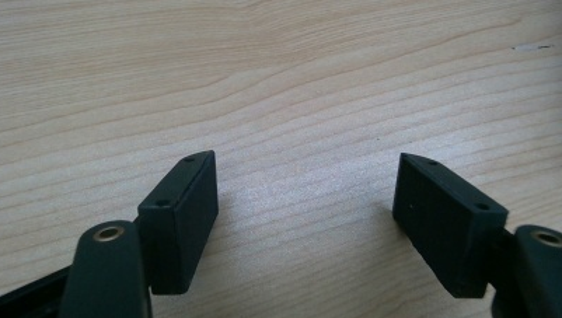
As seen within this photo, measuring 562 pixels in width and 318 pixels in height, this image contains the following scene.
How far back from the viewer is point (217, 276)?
9.7 centimetres

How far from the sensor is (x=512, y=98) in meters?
0.135

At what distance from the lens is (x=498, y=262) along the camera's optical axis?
61mm

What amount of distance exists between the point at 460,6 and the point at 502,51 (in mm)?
37

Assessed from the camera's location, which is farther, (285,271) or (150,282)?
(285,271)

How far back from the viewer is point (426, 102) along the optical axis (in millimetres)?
134

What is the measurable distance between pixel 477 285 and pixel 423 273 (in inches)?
1.37

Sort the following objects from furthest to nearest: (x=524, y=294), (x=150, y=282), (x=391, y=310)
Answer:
(x=391, y=310), (x=150, y=282), (x=524, y=294)

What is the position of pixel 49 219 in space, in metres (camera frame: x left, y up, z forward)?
(0.081, -0.021, 0.105)

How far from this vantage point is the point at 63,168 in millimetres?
115

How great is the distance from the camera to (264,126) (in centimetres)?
12.6

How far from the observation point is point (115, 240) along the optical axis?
0.062 meters

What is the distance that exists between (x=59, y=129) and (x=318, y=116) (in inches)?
4.22

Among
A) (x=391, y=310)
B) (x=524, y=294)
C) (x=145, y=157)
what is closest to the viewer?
(x=524, y=294)

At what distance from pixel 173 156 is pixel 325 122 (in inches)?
2.48

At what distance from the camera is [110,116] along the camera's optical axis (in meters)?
0.126

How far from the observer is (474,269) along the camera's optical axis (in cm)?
6.4

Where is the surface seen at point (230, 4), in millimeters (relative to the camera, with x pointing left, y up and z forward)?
(27, 84, 164)

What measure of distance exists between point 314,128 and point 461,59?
8.5 centimetres

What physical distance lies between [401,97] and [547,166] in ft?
0.200

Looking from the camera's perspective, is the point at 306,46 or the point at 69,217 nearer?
the point at 69,217

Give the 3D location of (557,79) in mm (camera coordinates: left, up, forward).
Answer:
(-128, 37, 141)

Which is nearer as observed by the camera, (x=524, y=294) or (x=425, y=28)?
(x=524, y=294)
